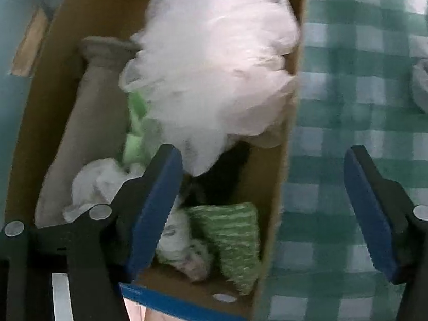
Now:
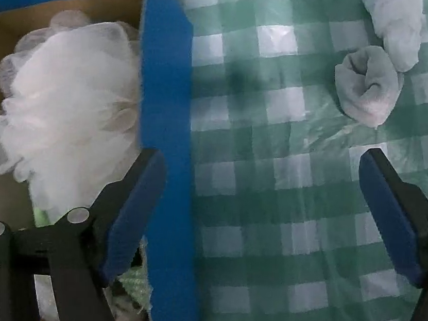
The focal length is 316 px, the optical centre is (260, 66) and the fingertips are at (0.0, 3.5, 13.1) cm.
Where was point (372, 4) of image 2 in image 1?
out of view
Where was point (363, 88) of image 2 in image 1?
out of view
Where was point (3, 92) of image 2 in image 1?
[149, 20]
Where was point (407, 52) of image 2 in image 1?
out of view
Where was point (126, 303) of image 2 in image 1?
[202, 246]
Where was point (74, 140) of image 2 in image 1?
[224, 73]
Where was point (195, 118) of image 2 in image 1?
[299, 87]
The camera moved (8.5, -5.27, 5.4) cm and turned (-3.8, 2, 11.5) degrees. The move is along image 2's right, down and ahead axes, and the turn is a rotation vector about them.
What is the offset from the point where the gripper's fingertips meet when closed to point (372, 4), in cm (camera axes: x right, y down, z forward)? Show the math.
Match in image 1: out of view, so can't triangulate
Depth ≈ 26.6 cm
Right of the camera ≈ 10.0 cm
Down from the camera ≈ -5.5 cm
From the fingertips = (right, down, depth) - fingertips = (10.0, -5.5, 26.6) - (0.0, 3.5, 13.1) = (10.0, -9.0, 13.5) cm
Between the fingers? no
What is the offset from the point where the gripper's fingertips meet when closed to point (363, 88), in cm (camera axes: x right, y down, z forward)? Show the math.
Match in image 1: out of view, so can't triangulate
Depth ≈ 23.5 cm
Right of the camera ≈ 8.0 cm
Down from the camera ≈ 1.7 cm
From the fingertips = (right, down, depth) - fingertips = (8.0, 1.7, 23.5) - (0.0, 3.5, 13.1) = (8.0, -1.8, 10.4) cm
Between the fingers? no
